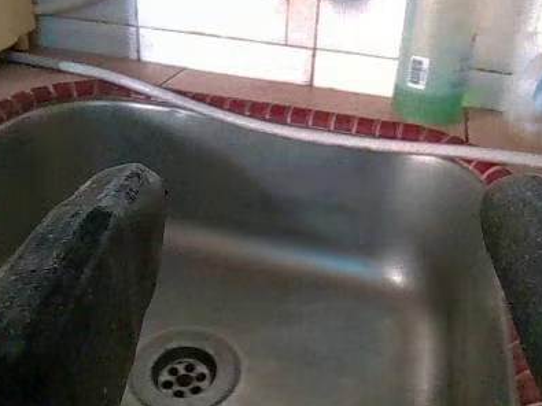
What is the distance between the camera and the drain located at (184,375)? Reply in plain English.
The distance from the camera to the drain located at (184,375) is 44.6 centimeters.
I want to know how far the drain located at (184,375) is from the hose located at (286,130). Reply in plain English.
The drain located at (184,375) and the hose located at (286,130) sit about 21.2 centimeters from each other.
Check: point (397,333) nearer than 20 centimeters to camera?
No.
